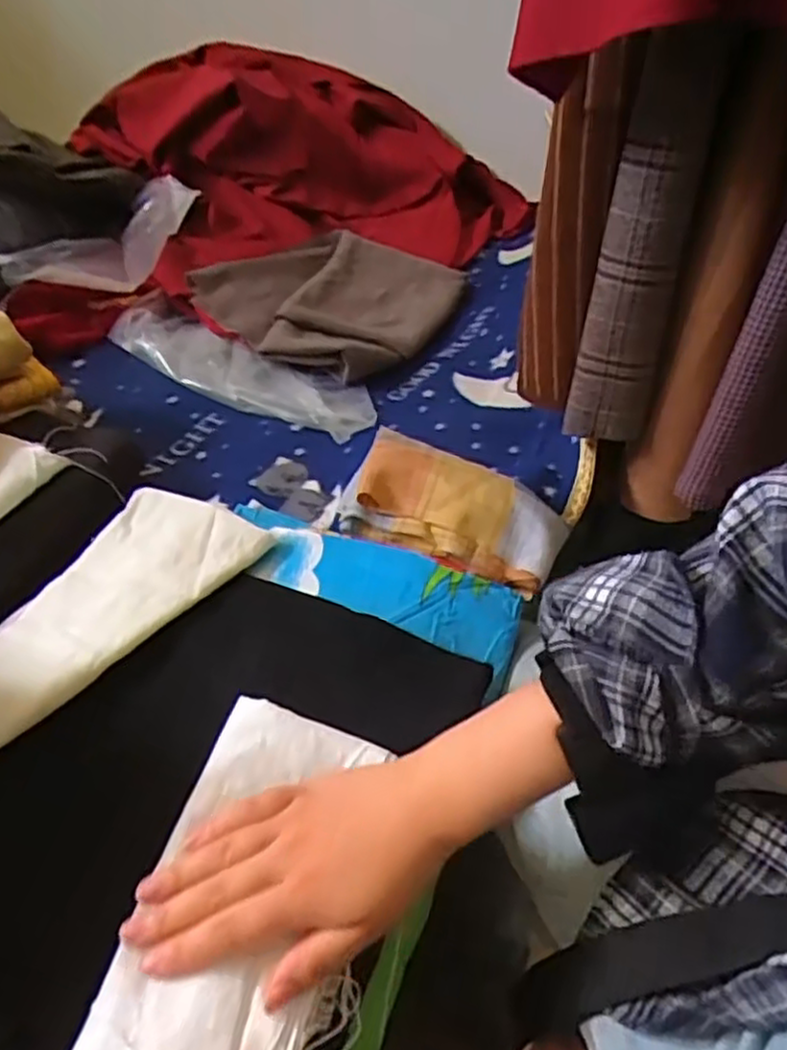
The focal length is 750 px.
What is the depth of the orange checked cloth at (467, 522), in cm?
61.3
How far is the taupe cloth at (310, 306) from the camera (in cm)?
91.0
